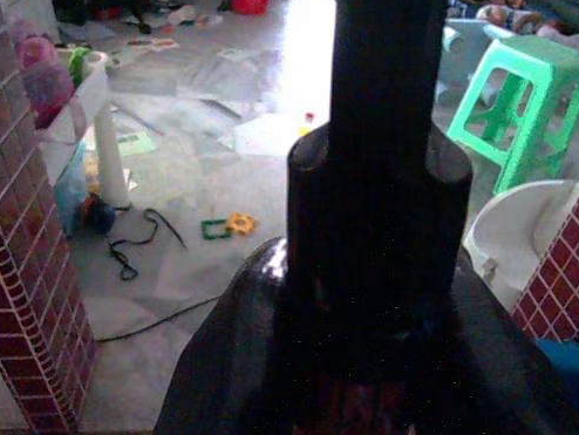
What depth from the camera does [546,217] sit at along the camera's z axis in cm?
120.7

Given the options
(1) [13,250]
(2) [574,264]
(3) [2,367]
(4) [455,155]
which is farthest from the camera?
(2) [574,264]

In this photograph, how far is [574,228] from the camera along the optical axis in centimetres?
82.8

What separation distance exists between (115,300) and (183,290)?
14.2cm

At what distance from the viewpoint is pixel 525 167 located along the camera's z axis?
143.2cm

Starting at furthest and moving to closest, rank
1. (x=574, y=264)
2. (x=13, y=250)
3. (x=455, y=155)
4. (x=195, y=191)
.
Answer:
(x=195, y=191) → (x=574, y=264) → (x=13, y=250) → (x=455, y=155)

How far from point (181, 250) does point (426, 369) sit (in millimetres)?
1142

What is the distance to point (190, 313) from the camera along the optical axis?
102.4 cm

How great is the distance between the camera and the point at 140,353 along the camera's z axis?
0.941m

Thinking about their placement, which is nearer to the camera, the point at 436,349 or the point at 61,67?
the point at 436,349

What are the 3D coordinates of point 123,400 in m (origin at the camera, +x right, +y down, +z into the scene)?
(-0.299, 0.330, 0.865)

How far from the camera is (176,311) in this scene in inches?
40.41

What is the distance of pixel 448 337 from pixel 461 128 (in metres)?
1.584

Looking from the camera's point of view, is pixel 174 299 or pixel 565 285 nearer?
pixel 565 285

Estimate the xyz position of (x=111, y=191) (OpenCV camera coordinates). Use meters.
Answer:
(-0.441, -0.064, 1.209)

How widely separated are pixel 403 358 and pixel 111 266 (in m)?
1.129

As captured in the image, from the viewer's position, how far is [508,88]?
5.329 ft

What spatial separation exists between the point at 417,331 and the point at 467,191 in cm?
2.0

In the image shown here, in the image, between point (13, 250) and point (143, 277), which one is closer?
point (13, 250)

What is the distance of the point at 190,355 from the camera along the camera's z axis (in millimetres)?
73

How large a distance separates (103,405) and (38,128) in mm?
489

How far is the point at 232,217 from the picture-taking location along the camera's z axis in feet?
4.206

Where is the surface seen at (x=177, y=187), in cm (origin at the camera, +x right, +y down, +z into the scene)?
(-31.5, -8.5, 136.4)
